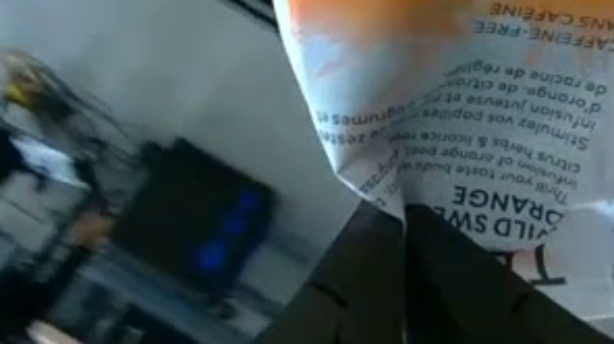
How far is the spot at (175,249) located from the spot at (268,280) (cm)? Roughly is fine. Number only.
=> 58
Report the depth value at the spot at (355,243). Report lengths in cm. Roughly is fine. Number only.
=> 9
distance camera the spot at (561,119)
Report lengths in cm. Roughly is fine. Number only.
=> 10
